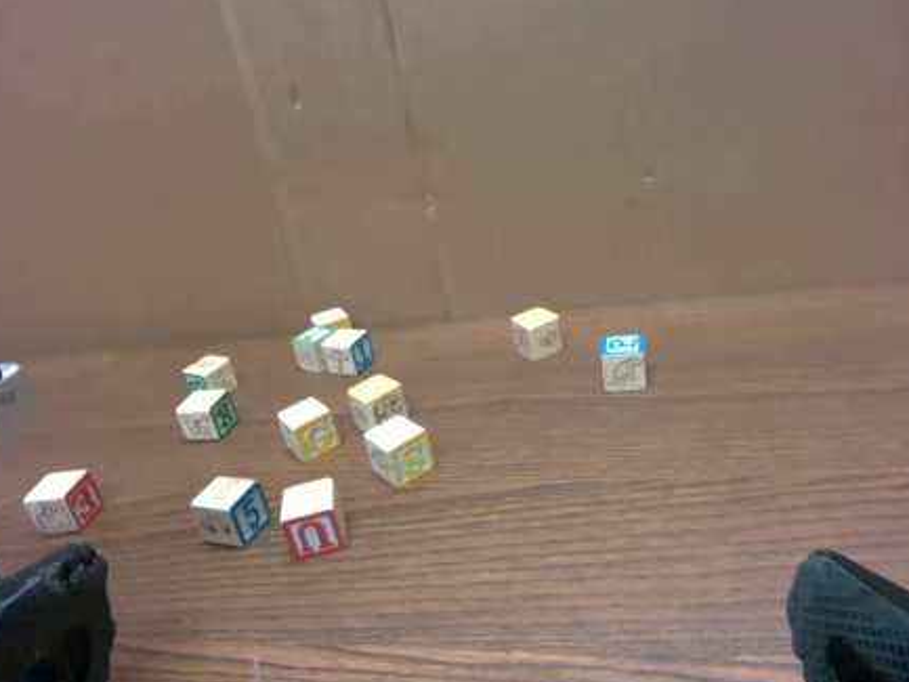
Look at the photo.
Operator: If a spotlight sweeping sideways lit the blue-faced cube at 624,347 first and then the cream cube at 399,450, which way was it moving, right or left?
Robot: left
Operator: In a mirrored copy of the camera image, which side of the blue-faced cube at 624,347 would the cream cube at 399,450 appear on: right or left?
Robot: right
